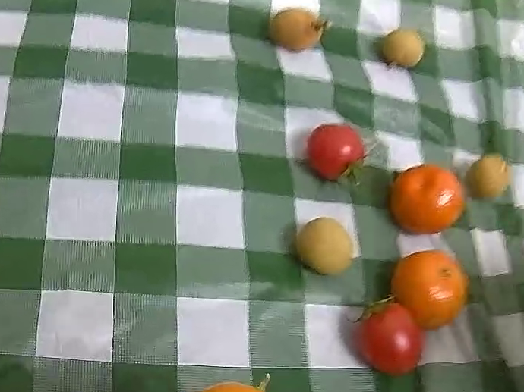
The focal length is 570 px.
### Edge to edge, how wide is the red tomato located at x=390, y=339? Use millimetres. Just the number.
29

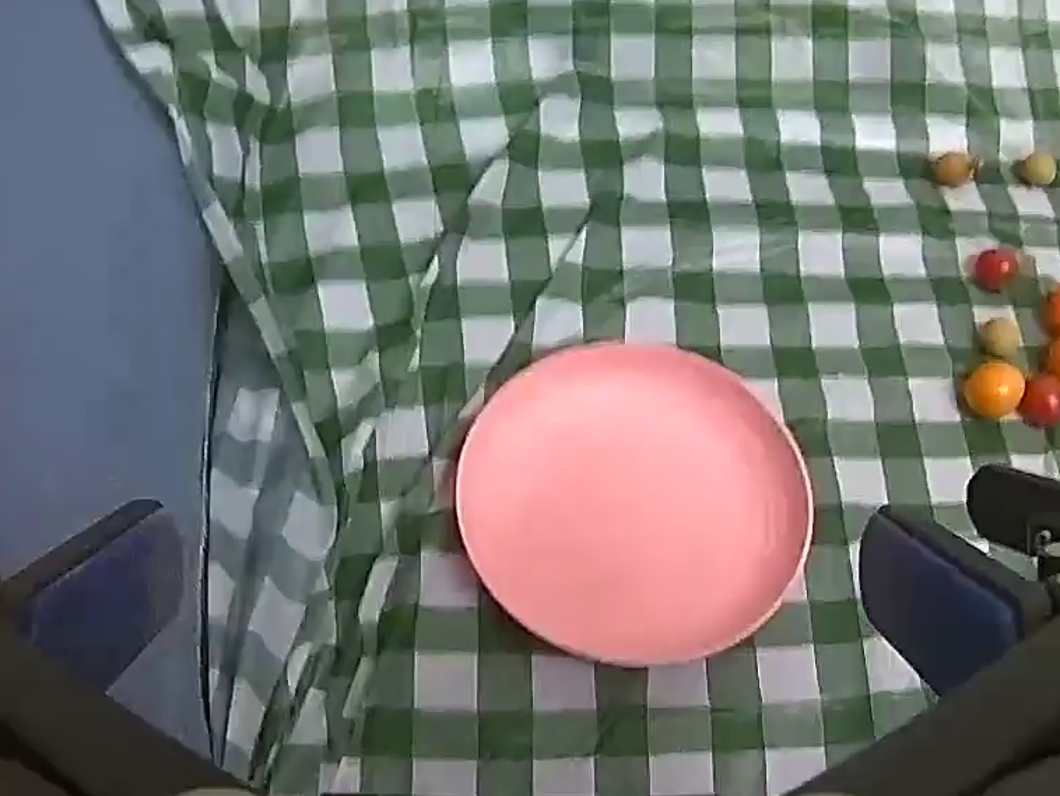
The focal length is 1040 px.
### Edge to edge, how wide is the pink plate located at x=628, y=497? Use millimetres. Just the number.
198

